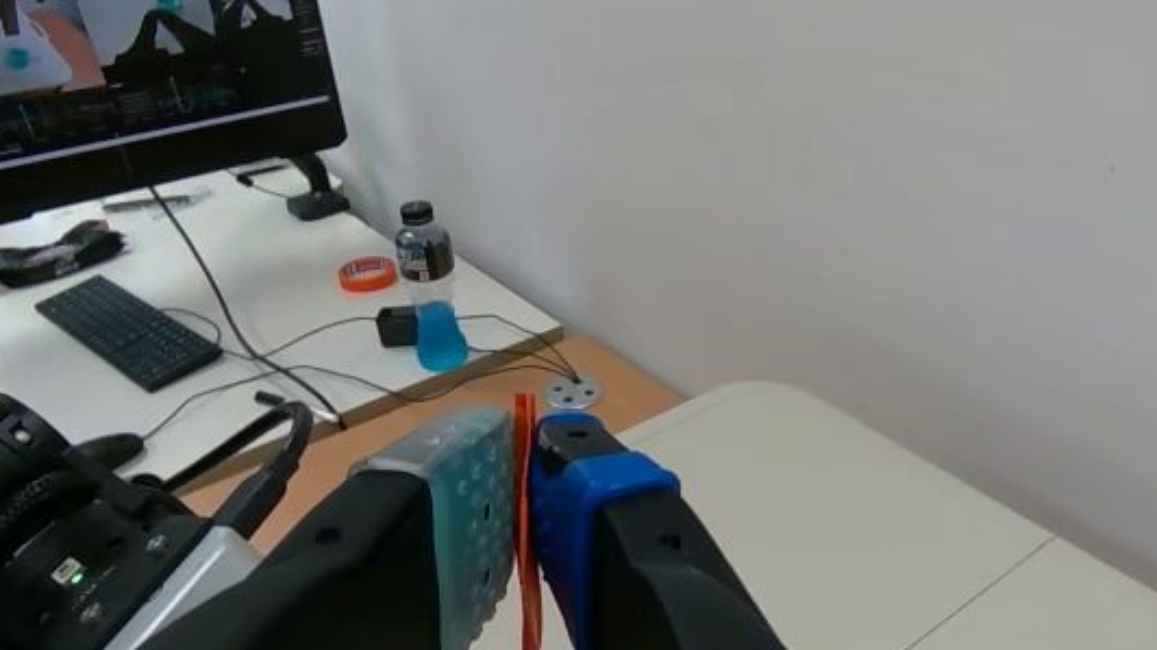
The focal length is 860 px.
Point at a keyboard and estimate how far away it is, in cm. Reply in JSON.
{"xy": [122, 329], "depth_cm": 128.1}
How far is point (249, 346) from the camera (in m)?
1.241
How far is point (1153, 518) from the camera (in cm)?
63.7
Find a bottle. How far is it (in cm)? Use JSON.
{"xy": [423, 242], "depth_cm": 105.7}
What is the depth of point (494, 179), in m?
1.264
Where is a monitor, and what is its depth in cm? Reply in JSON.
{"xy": [88, 57], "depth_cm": 120.6}
